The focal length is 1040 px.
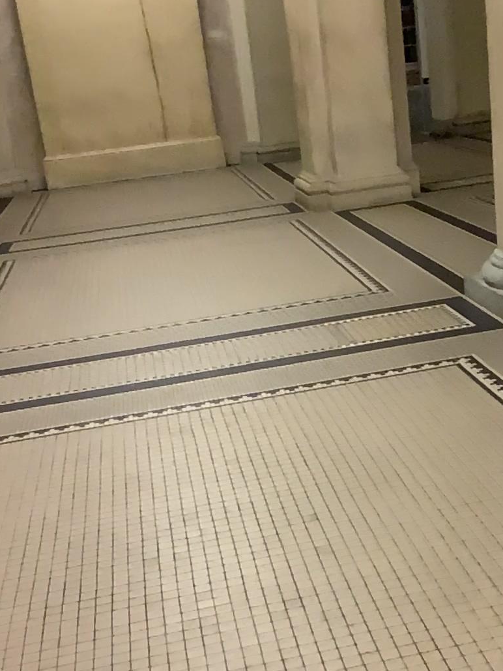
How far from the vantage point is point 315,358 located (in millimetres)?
4726

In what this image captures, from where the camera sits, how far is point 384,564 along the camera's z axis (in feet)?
9.12

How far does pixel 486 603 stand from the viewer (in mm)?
2515

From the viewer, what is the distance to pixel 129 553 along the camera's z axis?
10.0ft

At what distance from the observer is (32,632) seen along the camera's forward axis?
2.69m

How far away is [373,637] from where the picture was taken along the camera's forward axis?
244cm

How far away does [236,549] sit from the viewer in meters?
2.99

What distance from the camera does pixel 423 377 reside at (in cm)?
428
